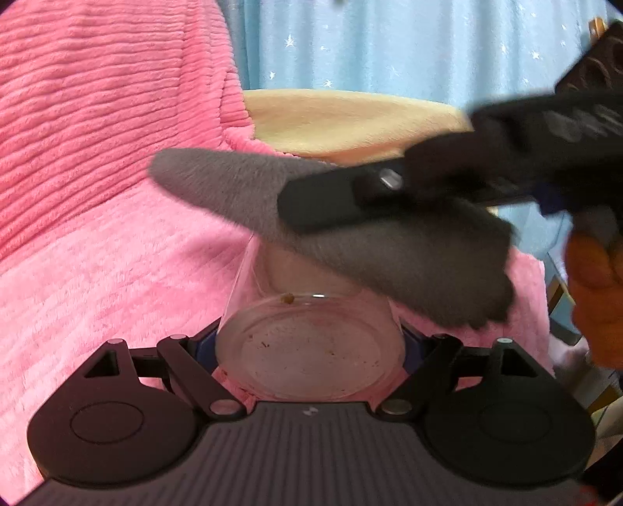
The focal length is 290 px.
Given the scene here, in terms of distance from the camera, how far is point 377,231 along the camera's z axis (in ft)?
0.29

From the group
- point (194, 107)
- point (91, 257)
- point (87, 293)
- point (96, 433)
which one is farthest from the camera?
point (194, 107)

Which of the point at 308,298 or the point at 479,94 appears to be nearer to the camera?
the point at 308,298

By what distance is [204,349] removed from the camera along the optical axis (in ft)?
0.34

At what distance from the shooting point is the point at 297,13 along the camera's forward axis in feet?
1.38

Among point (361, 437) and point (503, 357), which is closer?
point (361, 437)

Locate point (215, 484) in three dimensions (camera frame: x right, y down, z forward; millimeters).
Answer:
(-17, 40, 37)

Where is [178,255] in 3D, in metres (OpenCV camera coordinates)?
(-0.115, -0.002, 0.230)

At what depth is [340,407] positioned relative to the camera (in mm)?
61

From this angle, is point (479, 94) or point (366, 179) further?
point (479, 94)

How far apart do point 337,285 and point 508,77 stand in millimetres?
589

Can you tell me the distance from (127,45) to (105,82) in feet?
0.22

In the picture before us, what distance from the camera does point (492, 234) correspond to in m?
0.08

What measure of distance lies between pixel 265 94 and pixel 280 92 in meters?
0.03

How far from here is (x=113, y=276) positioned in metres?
0.20

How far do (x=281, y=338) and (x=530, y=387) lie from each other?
8.4 centimetres

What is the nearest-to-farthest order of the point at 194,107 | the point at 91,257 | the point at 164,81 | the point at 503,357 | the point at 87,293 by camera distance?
the point at 503,357 < the point at 87,293 < the point at 91,257 < the point at 164,81 < the point at 194,107

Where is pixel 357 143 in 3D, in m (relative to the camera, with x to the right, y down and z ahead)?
(0.072, -0.183, 0.437)

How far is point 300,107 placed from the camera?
0.44m

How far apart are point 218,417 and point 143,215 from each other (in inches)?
11.90

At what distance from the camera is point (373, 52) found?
18.16 inches

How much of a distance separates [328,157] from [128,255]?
0.35 metres

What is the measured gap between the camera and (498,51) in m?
0.36
